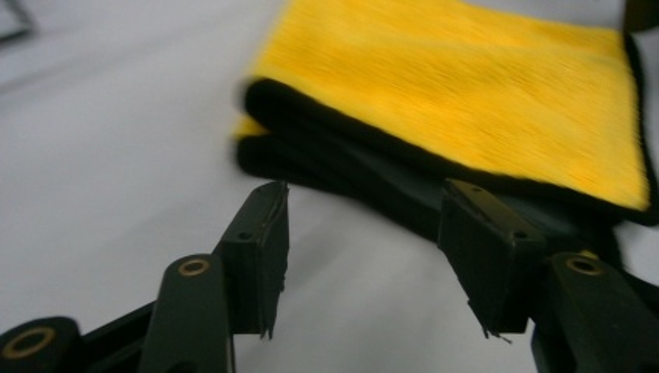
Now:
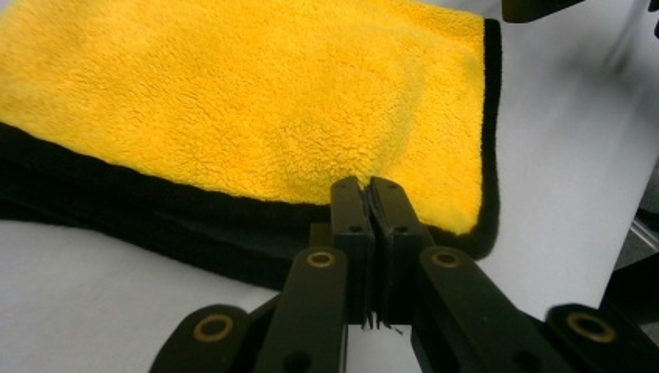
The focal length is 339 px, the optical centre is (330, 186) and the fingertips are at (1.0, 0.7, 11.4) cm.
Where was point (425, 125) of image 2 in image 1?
[587, 122]
